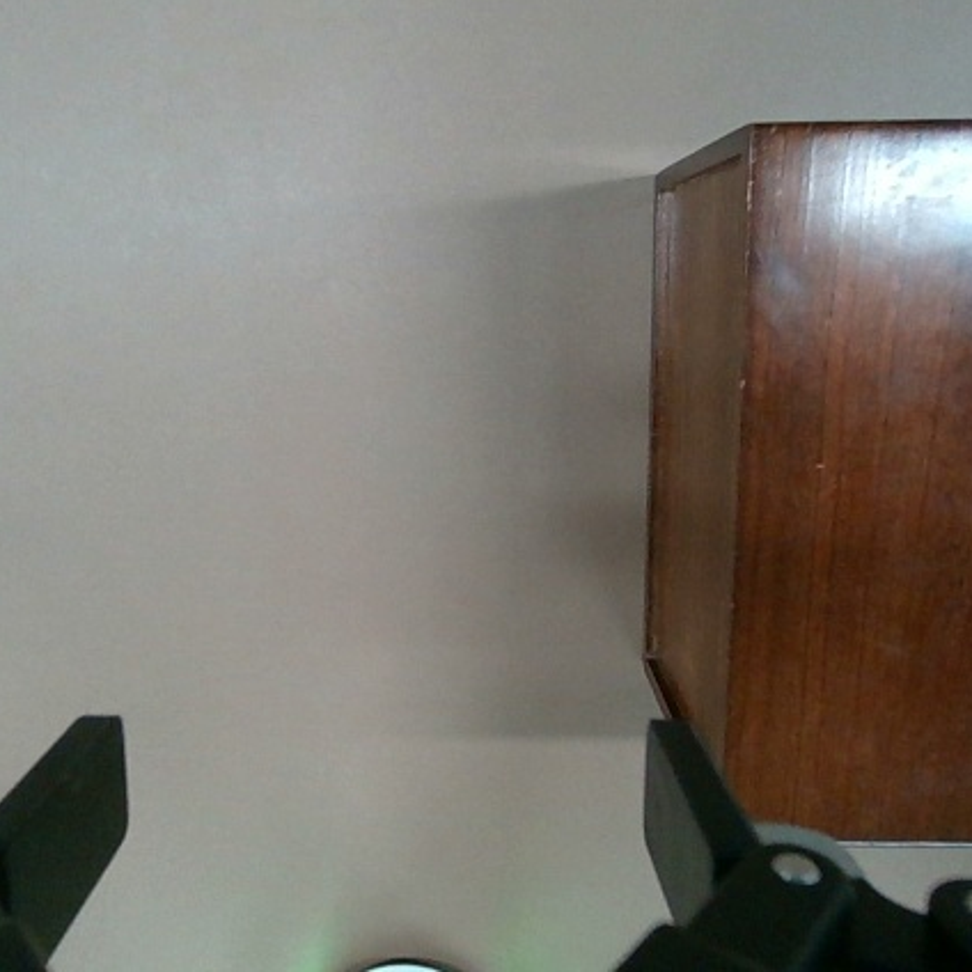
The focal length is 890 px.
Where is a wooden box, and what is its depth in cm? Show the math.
Pixel: (908, 512)
Edge pixels: (906, 124), (906, 837)
Span in pixels = 837 − 124 = 713 px
True span ≈ 33.8 cm
Distance = focal length × true span / span in pixels = 890 × 33.8 / 713 = 42.2 cm
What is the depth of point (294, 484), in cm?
63.7
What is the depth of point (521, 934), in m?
0.692
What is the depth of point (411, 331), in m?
0.614
